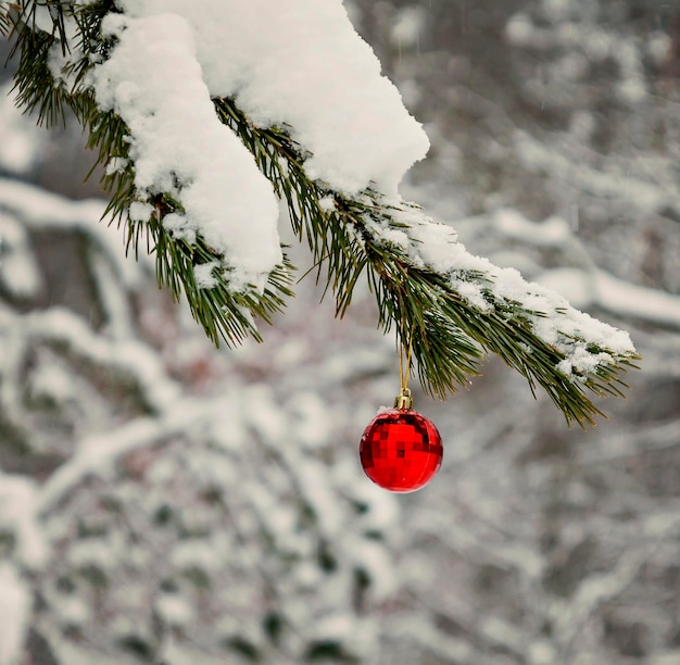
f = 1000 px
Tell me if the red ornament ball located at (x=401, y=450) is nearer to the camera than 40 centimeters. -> No.
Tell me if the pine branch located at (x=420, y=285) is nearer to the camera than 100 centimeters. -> Yes.
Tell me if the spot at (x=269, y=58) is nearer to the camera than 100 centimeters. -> Yes.
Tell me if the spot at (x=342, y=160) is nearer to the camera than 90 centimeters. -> Yes.
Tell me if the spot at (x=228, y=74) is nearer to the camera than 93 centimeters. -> Yes.
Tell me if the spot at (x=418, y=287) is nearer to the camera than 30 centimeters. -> No.
